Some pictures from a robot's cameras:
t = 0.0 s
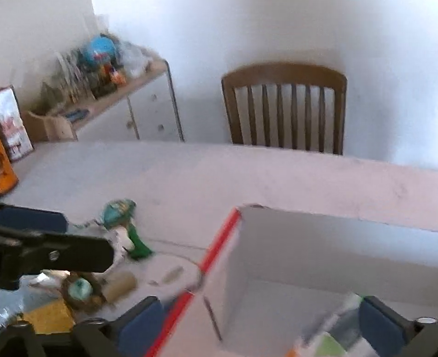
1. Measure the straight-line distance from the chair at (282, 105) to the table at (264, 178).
71 centimetres
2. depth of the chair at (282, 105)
124 centimetres
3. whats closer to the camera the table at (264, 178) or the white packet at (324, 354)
The white packet
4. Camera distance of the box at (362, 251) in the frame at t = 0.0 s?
33 centimetres
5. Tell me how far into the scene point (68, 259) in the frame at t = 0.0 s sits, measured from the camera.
15 centimetres
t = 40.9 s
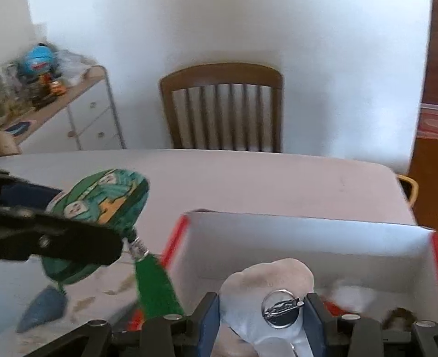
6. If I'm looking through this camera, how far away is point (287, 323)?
13 centimetres
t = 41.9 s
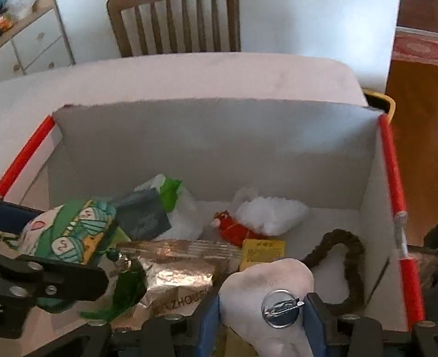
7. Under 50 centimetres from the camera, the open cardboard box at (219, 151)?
Yes
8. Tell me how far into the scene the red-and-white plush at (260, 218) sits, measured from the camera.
26 centimetres
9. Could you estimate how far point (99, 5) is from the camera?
116 centimetres
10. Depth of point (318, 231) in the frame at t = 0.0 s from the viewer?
34 centimetres
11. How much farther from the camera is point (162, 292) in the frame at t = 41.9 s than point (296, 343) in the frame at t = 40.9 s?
8 centimetres
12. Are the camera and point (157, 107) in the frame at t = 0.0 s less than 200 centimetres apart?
Yes
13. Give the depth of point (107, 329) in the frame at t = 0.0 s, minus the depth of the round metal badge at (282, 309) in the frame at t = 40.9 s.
-4 centimetres
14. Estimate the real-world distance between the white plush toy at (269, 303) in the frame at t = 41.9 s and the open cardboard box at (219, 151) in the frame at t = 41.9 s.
16 centimetres
